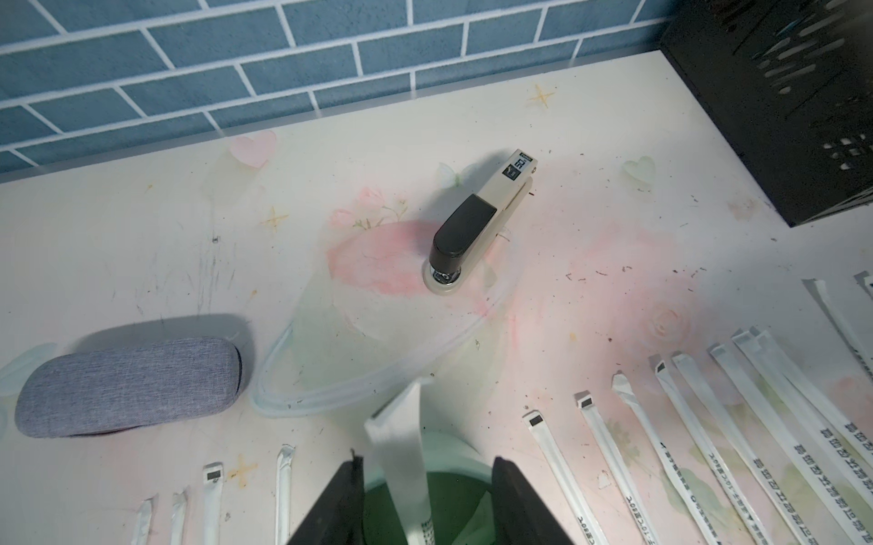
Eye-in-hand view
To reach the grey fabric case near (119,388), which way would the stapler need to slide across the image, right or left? left
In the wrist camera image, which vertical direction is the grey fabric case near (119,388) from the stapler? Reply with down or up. down
